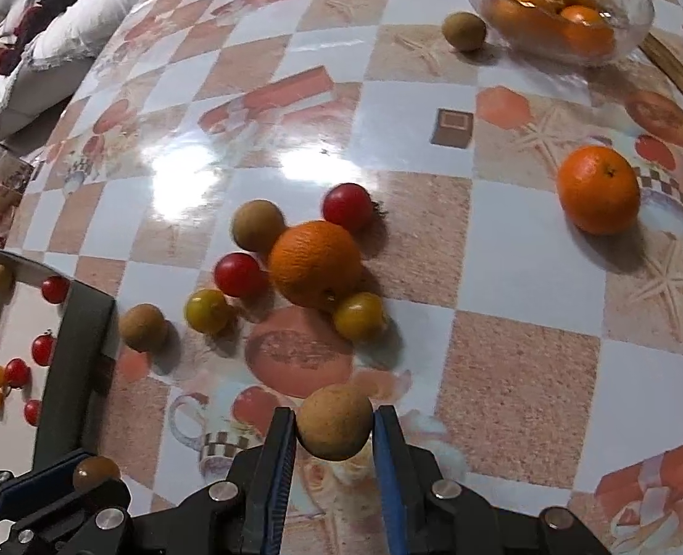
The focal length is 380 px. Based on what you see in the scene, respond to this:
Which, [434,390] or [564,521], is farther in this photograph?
[434,390]

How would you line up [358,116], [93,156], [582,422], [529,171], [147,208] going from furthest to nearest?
[93,156] → [147,208] → [358,116] → [529,171] → [582,422]

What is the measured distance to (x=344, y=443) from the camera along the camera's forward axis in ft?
0.34

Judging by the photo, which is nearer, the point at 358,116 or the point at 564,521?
the point at 564,521

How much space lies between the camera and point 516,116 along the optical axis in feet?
0.56

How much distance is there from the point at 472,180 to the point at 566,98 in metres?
0.08

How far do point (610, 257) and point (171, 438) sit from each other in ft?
0.76

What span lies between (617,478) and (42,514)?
0.729 feet

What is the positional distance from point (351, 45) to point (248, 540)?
0.26 m

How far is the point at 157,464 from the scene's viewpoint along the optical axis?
0.17m

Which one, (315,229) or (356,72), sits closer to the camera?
(315,229)

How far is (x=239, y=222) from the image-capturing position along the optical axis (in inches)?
6.71

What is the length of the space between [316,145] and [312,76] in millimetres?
61

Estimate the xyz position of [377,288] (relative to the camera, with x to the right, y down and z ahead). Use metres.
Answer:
(0.016, 0.005, 0.165)

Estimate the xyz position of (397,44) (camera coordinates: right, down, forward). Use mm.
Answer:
(36, -151, 209)

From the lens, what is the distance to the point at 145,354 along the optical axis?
0.629ft

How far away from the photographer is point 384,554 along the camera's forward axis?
127mm

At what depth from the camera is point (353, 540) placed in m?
0.13

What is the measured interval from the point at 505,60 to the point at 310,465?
241mm

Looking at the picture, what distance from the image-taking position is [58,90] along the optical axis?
124.3 centimetres

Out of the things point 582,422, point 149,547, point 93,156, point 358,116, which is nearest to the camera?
point 149,547

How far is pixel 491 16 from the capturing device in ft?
0.55

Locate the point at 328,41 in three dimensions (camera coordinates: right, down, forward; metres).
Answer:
(-0.008, -0.164, 0.226)
